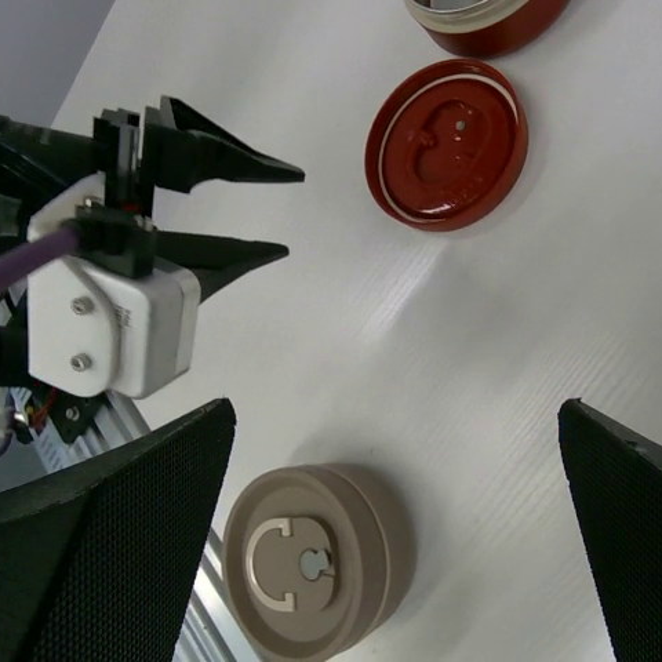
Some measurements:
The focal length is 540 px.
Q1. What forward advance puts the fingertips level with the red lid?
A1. 25.5 centimeters along the approach axis.

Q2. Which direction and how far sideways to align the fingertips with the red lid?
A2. About 3.4 centimeters right, I think.

